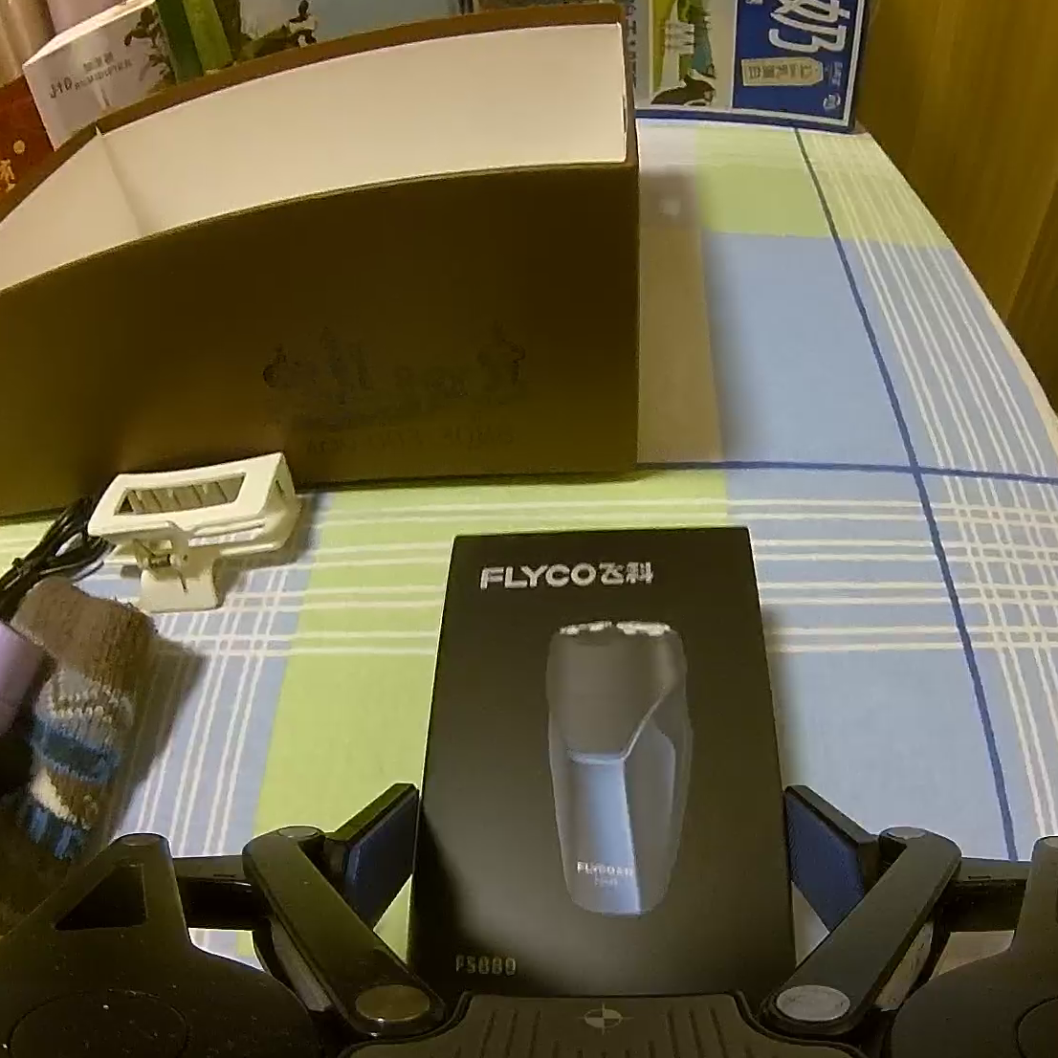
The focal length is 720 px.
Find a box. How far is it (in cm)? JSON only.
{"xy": [601, 842], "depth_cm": 12.8}
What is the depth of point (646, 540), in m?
0.165
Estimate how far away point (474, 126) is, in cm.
33.2
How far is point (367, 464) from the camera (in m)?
0.245
